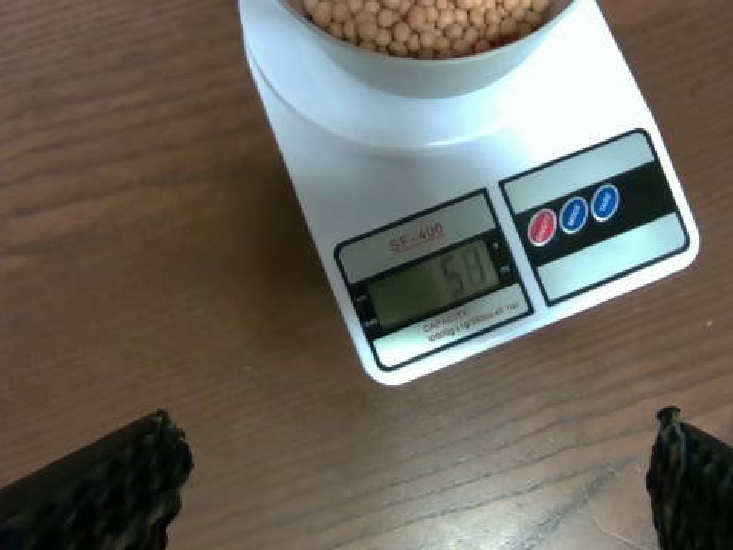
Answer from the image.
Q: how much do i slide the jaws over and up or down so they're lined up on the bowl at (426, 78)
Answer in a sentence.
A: Shift it 0.2 cm to the right and 5.8 cm up.
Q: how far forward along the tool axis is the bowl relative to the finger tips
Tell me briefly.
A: Close to 11.3 cm.
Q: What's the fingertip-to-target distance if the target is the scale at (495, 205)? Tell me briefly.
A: Roughly 13.2 cm.
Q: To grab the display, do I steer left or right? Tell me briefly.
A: The display? right.
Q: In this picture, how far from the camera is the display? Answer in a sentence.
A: I'd say 20.4 cm.
